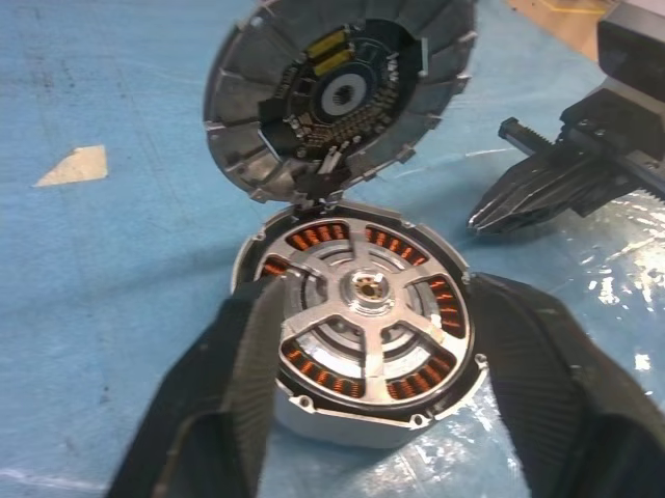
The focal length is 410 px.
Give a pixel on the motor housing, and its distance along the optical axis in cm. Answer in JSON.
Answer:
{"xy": [342, 424], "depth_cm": 12.4}

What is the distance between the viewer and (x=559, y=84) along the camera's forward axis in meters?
0.434

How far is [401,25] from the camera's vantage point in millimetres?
118

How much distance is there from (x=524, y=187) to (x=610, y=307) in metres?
0.089

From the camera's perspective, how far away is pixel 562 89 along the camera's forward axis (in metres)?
0.427

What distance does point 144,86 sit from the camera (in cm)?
24.2

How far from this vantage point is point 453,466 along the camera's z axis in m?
0.152

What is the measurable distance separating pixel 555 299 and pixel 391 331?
0.227 ft

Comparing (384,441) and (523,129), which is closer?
(384,441)

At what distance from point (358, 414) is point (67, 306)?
0.112 m

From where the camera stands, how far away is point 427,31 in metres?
0.121

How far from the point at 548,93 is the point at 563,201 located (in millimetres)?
253

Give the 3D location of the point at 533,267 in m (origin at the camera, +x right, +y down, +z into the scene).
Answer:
(0.116, 0.009, 0.237)

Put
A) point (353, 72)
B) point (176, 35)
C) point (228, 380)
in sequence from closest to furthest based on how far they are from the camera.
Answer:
point (228, 380) < point (353, 72) < point (176, 35)

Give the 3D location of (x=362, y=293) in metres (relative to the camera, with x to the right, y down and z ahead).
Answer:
(0.010, 0.015, 0.148)

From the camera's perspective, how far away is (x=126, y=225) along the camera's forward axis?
176 millimetres

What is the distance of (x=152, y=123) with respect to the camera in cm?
22.3

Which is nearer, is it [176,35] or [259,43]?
[259,43]
